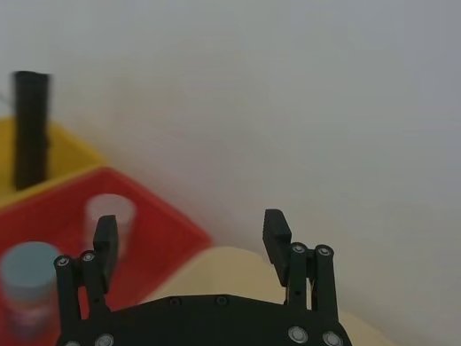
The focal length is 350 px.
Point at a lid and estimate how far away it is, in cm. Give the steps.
Position in the image: (27, 271)
Opposite edges: (22, 301), (31, 241)
Size in the image = √((31 − 22)² + (301 − 241)²) = 61 px
Actual size ≈ 4.9 cm
Depth = focal length × actual size ÷ size in the image = 350 × 4.9 ÷ 61 = 28.1 cm
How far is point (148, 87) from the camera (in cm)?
46.1
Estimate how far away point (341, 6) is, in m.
0.302
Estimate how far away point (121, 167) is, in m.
0.530
